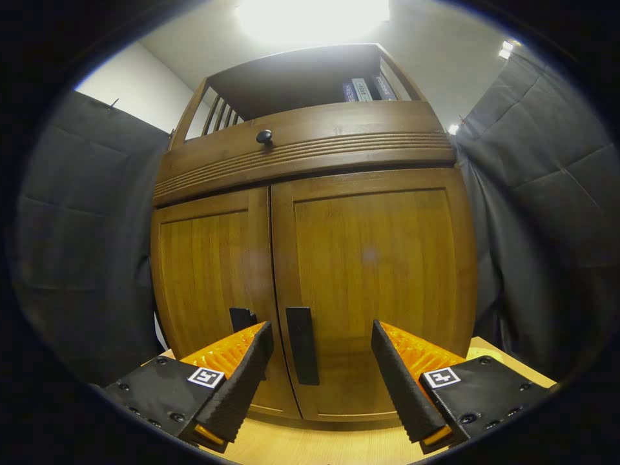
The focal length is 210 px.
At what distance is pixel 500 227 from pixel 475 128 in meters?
0.653

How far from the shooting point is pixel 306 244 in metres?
0.266

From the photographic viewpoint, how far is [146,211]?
2.772 ft

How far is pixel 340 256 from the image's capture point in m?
0.255

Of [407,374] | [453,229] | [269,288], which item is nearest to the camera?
[407,374]

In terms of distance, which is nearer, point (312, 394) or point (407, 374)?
point (407, 374)

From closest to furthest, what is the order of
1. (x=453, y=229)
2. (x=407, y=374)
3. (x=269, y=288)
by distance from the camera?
(x=407, y=374)
(x=453, y=229)
(x=269, y=288)

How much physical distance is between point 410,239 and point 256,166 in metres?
0.251

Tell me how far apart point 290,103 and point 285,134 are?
54.1 centimetres

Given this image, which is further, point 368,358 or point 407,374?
point 368,358

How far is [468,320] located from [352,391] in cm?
21.5

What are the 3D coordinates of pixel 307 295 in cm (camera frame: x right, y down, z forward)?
(-0.5, 9.3, 25.9)

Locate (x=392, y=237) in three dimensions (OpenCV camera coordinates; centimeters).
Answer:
(10.2, 0.7, 24.2)

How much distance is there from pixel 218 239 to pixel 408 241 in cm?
26.9

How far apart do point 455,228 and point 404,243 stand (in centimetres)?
7.6

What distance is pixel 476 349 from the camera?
481 millimetres

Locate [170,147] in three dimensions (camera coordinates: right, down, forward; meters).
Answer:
(-0.347, -0.236, 0.385)

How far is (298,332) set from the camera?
9.44 inches

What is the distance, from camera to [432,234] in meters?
0.231

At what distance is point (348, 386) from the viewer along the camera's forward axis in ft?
0.760

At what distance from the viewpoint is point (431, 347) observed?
3.52 inches

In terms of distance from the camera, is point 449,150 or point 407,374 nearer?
point 407,374

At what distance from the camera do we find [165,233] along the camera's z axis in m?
0.324
